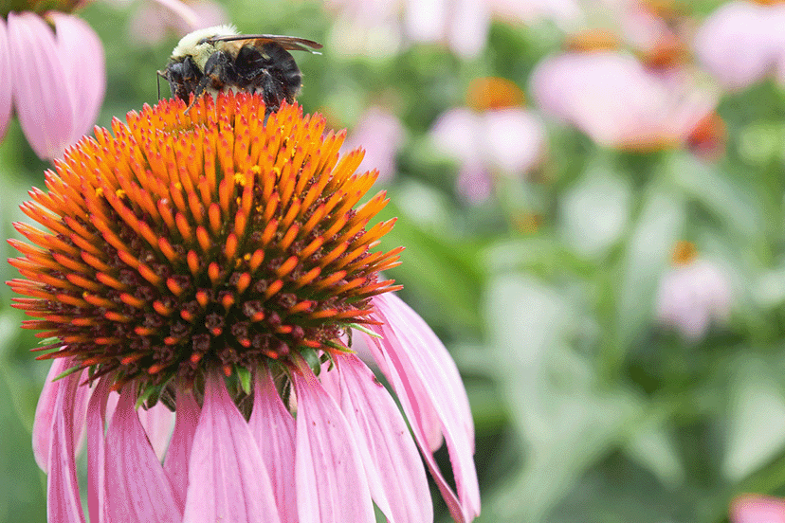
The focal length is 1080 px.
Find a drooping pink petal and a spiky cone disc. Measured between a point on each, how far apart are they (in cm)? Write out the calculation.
Drooping pink petal: pixel (42, 85), depth ≈ 10.8 cm
Spiky cone disc: pixel (199, 244), depth ≈ 9.7 cm
Difference across the image ≈ 2.5 cm
Depth difference = 10.8 - 9.7 = 1.1 cm
Total distance = sqrt(difference across the image^2 + depth difference^2) = sqrt(2.5^2 + 1.1^2) = 2.7 cm
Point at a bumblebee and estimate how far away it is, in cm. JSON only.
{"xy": [236, 64], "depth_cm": 11.1}
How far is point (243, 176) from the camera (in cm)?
9.7
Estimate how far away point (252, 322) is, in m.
0.096
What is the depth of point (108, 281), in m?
0.094
